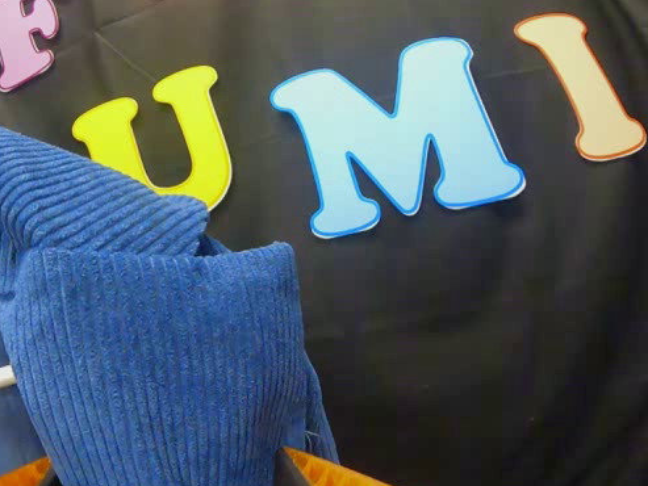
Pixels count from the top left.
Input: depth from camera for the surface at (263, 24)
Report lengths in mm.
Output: ~645 millimetres.
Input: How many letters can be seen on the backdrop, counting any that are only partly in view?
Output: Four letters
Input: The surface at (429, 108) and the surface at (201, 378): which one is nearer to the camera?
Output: The surface at (201, 378).
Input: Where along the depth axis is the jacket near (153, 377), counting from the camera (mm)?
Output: ~94 millimetres.
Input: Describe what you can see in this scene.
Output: A bundle of blue ribbed fabric that looks like corduroy is in the lower left, with orange gripper parts at the bottom edge. Behind it is a dark cloth backdrop with large colourful letters, F, U, M and I, along the top. The F is cut off by the edge of the photo and the U is partly hidden by the fabric.
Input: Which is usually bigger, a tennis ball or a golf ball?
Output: A tennis ball is usually bigger than a golf ball.
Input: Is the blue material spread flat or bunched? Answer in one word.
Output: Bunched
